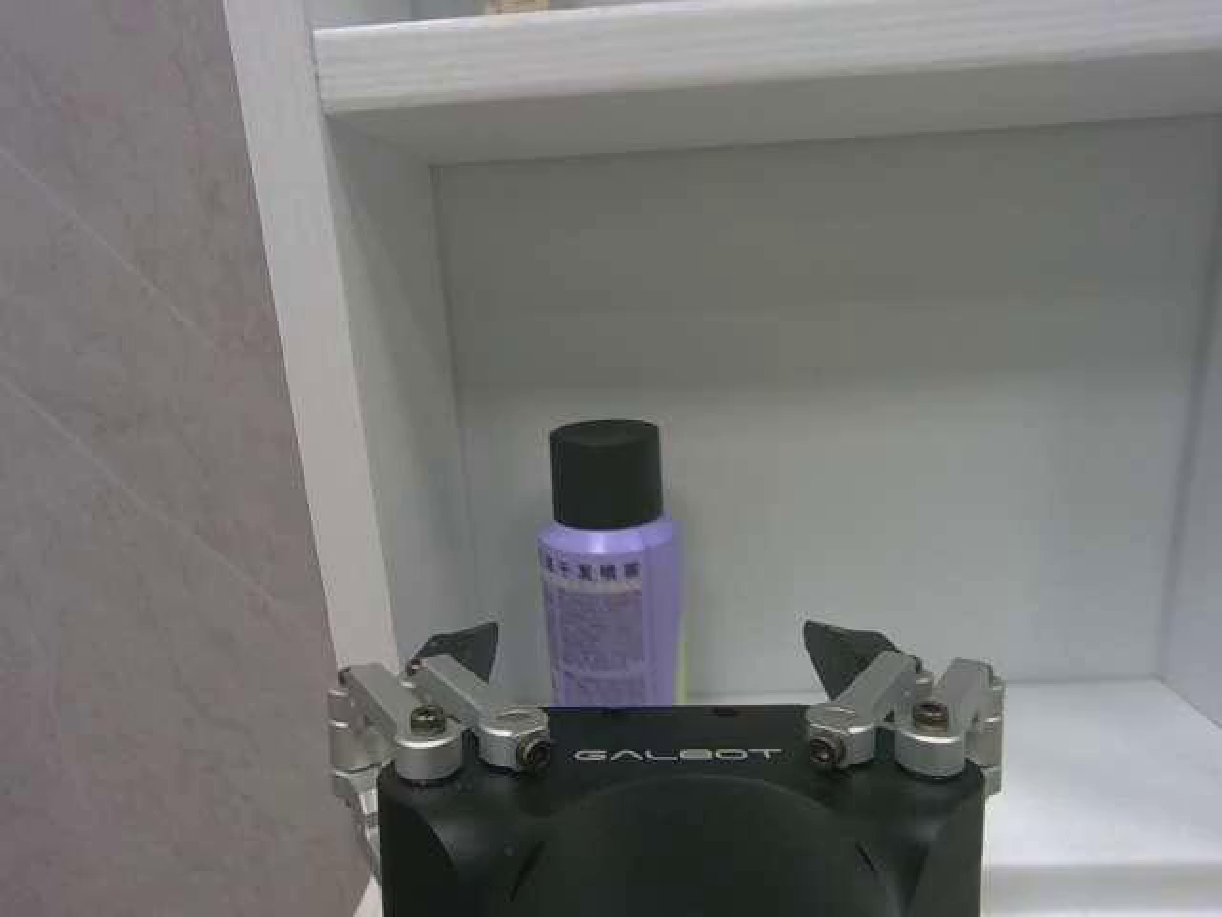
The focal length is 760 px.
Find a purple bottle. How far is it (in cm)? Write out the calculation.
Pixel: (608, 553)
Endpoints: (541, 566), (679, 560)
Apparent span = √((679 - 541)² + (566 - 560)²) = 138 px
Actual span ≈ 4.0 cm
Depth = focal length × actual span / apparent span = 760 × 4.0 / 138 = 22.0 cm
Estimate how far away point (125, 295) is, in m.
0.279
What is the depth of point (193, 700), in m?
0.322
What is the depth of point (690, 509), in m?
0.278
